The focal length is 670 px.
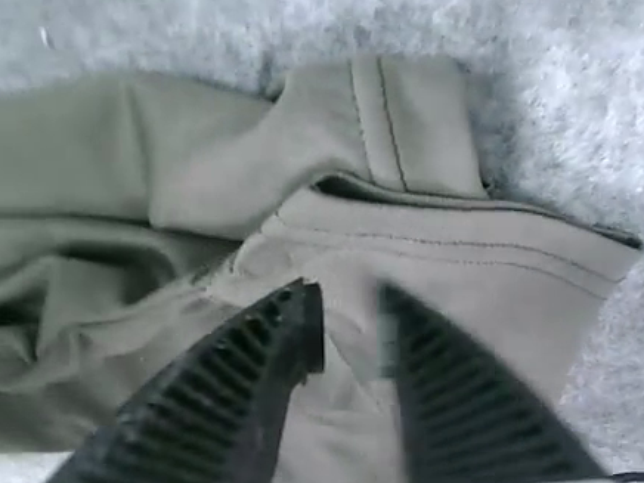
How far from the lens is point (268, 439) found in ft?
0.349

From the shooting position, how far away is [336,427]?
0.231 meters

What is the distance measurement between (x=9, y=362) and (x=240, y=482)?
0.542 feet

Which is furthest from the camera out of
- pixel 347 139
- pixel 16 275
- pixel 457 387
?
pixel 16 275

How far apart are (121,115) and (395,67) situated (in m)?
0.076

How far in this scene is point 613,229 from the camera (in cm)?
18.9

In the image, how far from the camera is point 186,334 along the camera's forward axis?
0.214m

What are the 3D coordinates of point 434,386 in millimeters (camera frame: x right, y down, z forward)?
(17, 22, 102)

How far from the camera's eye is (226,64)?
0.573 ft

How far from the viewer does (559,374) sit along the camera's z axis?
0.206 metres

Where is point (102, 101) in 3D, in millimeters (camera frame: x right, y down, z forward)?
(-58, -37, 181)

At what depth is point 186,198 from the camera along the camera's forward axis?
0.594ft

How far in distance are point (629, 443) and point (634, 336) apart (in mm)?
55

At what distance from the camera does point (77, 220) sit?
19.5 cm

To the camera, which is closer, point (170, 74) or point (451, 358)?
point (451, 358)

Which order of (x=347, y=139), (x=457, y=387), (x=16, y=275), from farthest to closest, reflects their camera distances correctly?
(x=16, y=275), (x=347, y=139), (x=457, y=387)

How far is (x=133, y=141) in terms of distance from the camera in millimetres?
185

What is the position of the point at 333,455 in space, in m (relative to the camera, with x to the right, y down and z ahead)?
(0.004, 0.077, 0.248)

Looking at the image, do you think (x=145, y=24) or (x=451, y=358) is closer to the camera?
(x=451, y=358)

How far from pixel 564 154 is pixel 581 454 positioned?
0.365 ft

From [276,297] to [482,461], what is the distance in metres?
0.052

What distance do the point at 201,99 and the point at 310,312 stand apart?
7.5 centimetres

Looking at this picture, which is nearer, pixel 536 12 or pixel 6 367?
pixel 536 12
